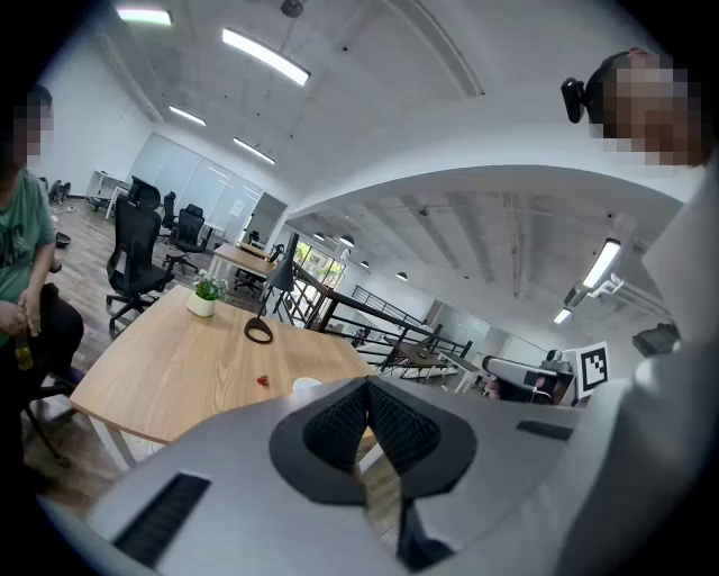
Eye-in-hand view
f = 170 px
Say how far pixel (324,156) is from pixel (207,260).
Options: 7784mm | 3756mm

3756mm

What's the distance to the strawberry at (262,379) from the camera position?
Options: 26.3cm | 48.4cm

48.4cm

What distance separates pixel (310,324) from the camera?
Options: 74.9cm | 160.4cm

160.4cm

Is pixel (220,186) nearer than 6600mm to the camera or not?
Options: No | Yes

Yes

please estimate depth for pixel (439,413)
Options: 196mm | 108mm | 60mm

60mm

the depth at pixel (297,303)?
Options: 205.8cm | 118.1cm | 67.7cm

205.8cm

